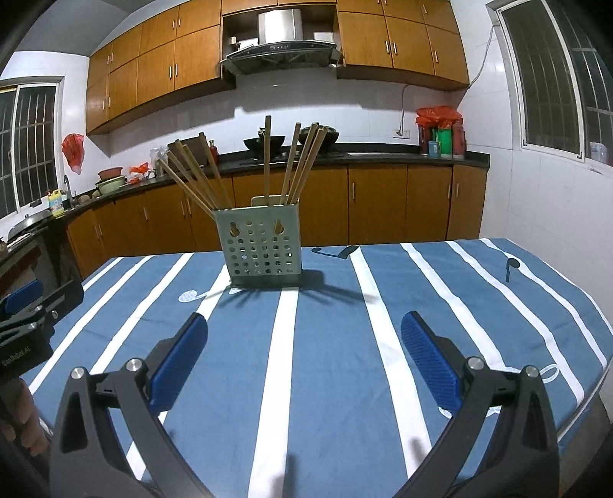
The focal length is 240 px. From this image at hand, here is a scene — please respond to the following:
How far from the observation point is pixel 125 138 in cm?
181.0

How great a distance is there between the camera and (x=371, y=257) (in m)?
0.489

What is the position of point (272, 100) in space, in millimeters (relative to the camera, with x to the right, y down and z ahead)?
(-283, -1308, 1753)

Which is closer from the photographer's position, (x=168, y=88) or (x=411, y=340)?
(x=411, y=340)

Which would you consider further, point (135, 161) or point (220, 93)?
point (135, 161)

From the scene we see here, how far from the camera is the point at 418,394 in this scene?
19.3 centimetres

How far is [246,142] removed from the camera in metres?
1.603

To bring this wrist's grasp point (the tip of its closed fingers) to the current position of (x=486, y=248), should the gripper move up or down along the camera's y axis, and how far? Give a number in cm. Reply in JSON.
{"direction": "up", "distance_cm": 3.9}

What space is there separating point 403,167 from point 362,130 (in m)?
0.670

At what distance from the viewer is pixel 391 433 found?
0.158 m

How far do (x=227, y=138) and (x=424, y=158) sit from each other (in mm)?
1661

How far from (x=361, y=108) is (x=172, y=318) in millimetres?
2111

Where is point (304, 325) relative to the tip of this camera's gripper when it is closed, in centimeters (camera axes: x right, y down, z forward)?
(-0.2, 6.8, 18.4)

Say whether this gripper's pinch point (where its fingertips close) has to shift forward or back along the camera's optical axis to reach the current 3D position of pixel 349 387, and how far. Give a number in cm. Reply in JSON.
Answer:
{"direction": "forward", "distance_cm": 8.7}

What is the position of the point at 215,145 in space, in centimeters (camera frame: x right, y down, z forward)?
(-82.6, -96.1, 190.5)

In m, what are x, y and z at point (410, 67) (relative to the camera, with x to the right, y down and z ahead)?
(0.821, -1.424, 1.283)

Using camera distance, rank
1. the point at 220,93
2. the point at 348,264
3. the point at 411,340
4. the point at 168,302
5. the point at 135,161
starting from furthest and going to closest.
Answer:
the point at 135,161, the point at 220,93, the point at 348,264, the point at 168,302, the point at 411,340

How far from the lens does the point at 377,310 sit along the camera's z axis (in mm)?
332

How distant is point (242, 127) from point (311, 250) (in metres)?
1.803

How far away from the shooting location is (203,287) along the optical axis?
1.350ft

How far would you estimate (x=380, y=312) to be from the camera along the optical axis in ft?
1.068

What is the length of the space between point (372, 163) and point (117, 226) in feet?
6.966

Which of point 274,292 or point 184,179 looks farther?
point 184,179

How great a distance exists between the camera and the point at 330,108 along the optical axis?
178.5 centimetres

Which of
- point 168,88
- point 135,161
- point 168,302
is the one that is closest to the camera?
point 168,302

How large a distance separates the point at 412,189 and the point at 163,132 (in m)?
2.320

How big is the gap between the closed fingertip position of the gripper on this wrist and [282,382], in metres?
0.150
